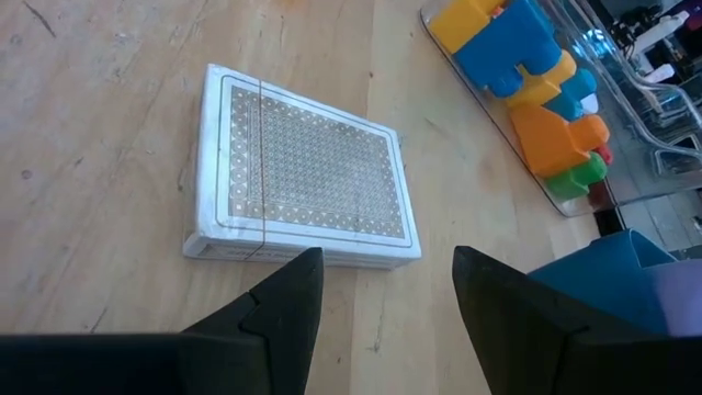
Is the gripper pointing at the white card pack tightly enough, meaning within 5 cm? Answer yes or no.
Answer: yes
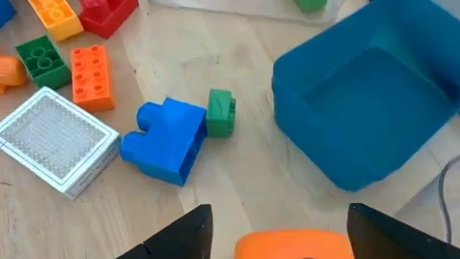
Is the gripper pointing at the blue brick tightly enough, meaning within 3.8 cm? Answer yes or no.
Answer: no
